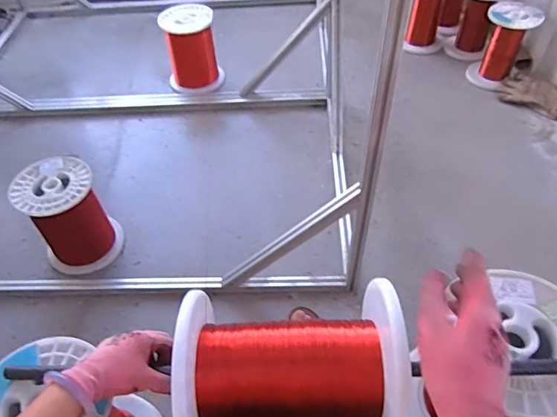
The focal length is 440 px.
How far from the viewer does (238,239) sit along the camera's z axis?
122.6 cm

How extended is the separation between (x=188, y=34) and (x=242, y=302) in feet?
3.262

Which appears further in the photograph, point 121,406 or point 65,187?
point 65,187

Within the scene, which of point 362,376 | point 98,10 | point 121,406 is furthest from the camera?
point 98,10

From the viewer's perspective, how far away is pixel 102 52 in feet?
6.300

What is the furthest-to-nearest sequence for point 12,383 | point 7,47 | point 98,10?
point 98,10, point 7,47, point 12,383

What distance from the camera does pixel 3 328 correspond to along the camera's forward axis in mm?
1055

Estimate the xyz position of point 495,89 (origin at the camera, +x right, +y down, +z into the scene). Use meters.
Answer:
(0.736, -0.387, 1.616)

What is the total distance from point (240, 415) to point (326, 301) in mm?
650

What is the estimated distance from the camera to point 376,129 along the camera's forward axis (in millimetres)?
764

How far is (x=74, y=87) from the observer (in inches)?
68.78

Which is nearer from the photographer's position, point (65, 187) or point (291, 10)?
point (65, 187)

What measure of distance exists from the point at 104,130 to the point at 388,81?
3.892 feet

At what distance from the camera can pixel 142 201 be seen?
4.497ft

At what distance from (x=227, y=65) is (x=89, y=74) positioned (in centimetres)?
55.4

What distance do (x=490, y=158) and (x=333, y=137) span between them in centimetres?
50.7

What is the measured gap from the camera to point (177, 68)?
1.677 meters

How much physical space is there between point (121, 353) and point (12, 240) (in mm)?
983

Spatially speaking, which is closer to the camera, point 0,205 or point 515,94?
point 0,205

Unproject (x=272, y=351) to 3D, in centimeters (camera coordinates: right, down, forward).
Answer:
(-0.7, 15.8, 46.5)

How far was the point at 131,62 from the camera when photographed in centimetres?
186.6

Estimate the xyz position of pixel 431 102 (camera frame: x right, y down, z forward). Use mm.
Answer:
(520, -347, 1611)

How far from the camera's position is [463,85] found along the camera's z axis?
5.420ft
